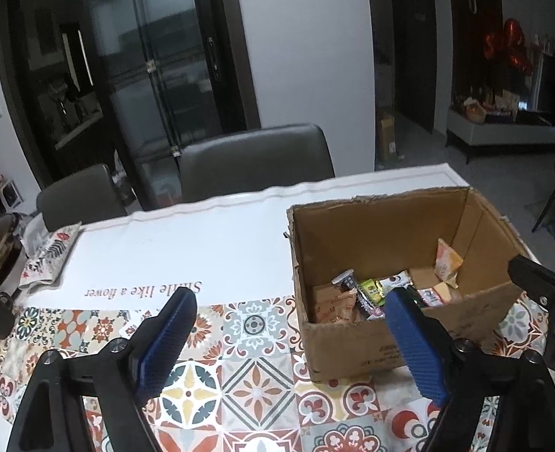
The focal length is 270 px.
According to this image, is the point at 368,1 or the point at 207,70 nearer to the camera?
the point at 368,1

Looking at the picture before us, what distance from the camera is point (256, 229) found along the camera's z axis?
51.0 centimetres

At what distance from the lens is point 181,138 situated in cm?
138.4

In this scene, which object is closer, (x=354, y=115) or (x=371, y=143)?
(x=354, y=115)

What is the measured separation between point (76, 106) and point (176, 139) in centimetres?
206.1

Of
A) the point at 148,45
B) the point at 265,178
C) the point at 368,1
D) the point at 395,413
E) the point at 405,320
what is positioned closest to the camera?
the point at 405,320

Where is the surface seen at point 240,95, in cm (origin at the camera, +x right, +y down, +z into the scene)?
(-17.8, -60.8, 116.3)

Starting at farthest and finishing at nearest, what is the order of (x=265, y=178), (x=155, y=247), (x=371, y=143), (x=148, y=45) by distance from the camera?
1. (x=371, y=143)
2. (x=148, y=45)
3. (x=265, y=178)
4. (x=155, y=247)

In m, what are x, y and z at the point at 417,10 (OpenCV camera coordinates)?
(1.405, -2.199, 1.835)

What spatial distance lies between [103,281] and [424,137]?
2797 millimetres

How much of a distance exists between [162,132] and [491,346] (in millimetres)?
1585

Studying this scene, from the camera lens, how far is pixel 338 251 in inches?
13.00

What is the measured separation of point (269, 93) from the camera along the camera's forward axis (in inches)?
45.77

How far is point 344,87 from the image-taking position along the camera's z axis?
115.9 centimetres

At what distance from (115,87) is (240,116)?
734 millimetres

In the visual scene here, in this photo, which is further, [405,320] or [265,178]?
[265,178]

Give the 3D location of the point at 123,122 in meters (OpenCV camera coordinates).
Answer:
(-0.874, -0.568, 1.268)

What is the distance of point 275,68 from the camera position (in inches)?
42.80

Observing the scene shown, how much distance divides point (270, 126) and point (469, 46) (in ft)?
6.480

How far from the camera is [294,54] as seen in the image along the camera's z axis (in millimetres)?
1049

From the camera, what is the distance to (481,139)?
5.588 feet

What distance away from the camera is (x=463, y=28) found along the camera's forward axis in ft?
4.615

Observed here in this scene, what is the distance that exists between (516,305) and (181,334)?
0.439m
